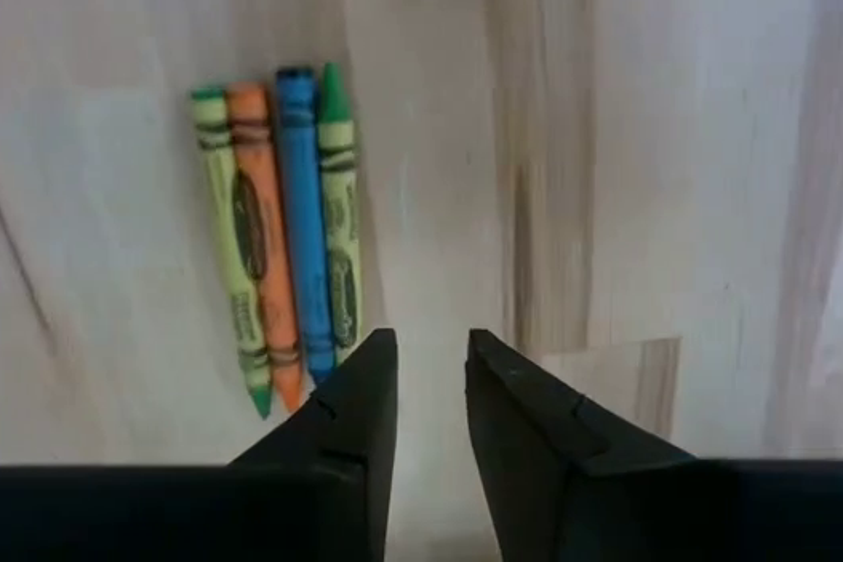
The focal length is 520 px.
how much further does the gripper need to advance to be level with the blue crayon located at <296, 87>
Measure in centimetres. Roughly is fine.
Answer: 3
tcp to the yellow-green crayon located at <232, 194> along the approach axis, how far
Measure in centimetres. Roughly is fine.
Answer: 3
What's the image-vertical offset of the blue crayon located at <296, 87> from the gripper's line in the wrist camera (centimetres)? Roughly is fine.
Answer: up by 5
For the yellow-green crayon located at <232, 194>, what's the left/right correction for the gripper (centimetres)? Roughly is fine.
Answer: left by 5
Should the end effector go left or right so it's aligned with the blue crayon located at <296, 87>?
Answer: left
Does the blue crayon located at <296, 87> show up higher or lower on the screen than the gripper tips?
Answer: higher
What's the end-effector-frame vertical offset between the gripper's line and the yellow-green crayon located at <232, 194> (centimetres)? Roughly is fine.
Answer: up by 3
